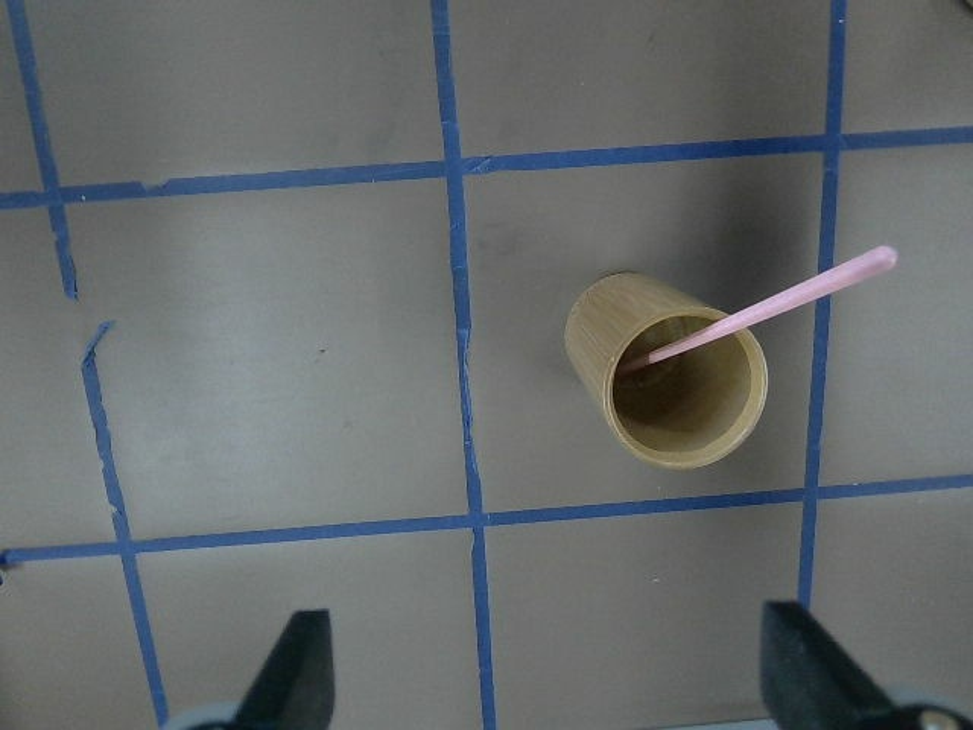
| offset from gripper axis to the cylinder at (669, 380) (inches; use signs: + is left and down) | (-4.0, -0.8) |
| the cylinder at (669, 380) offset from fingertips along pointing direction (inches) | 11.5 |
